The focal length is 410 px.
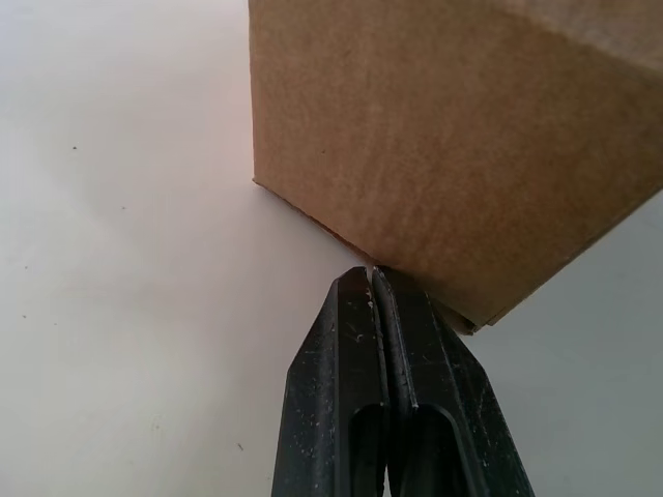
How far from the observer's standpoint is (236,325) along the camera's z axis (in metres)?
0.093

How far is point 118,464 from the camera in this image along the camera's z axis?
7.8cm

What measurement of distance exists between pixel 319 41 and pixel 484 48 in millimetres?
25

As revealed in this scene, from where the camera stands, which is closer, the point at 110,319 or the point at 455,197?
the point at 455,197

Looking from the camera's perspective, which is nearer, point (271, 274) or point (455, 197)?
point (455, 197)

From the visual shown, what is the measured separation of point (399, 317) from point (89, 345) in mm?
68

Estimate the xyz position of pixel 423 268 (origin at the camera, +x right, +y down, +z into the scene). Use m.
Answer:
(0.019, 0.004, 0.085)

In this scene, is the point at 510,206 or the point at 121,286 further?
the point at 121,286

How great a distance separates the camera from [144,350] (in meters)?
0.089

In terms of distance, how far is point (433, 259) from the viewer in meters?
0.081

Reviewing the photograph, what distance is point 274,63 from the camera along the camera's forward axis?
0.232 ft

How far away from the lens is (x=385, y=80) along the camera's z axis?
6.0 cm

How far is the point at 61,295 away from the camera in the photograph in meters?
0.093

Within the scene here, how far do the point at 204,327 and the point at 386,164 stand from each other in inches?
2.17

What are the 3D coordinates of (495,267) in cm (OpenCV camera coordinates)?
(2.9, 0.4, 7.3)

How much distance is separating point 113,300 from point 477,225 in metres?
0.081

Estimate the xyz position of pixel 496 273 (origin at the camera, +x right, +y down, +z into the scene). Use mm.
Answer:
(30, 5, 74)

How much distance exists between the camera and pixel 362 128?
0.068 metres

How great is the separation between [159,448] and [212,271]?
0.130 ft

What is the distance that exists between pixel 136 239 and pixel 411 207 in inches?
2.73

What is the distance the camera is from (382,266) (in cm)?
8.2
